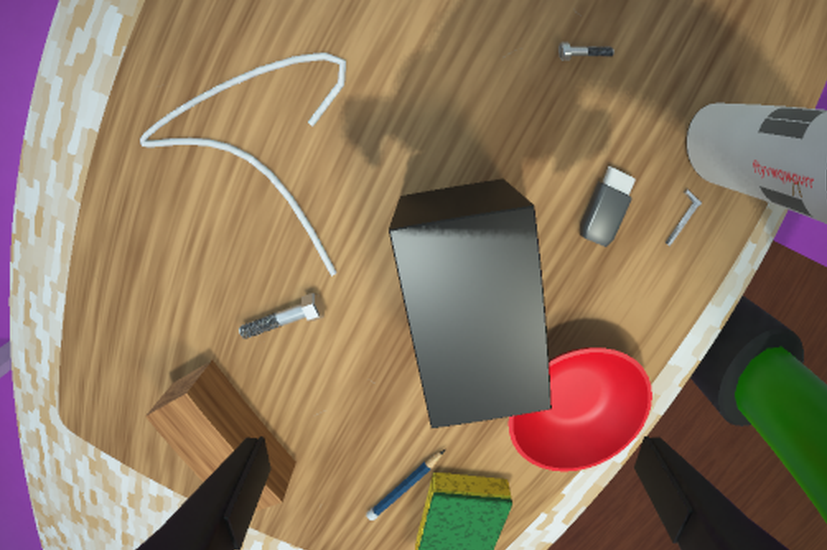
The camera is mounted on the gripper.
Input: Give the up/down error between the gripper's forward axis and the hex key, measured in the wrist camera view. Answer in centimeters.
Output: Up by 2.9 centimeters
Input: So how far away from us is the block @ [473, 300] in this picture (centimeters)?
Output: About 20.5 centimeters
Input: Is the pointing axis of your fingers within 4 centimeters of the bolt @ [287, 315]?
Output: No
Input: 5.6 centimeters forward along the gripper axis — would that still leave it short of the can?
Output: Yes
